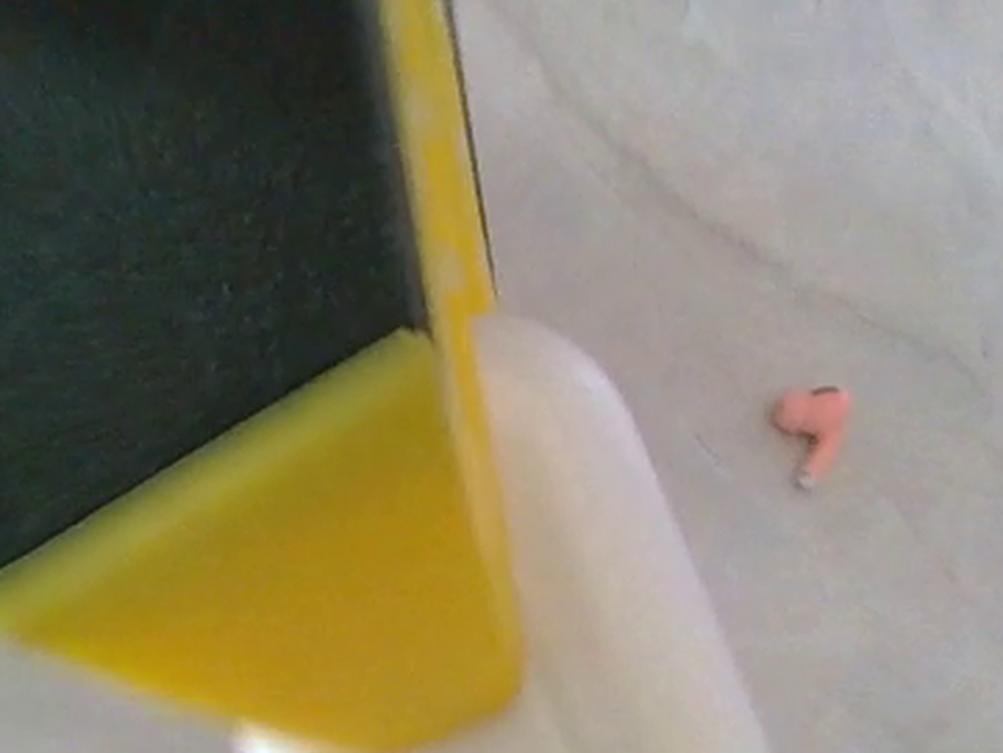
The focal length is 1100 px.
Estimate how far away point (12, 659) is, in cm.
27.4
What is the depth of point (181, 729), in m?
0.276
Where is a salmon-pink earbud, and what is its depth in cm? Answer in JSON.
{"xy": [818, 412], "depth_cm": 33.2}
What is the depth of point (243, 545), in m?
0.067
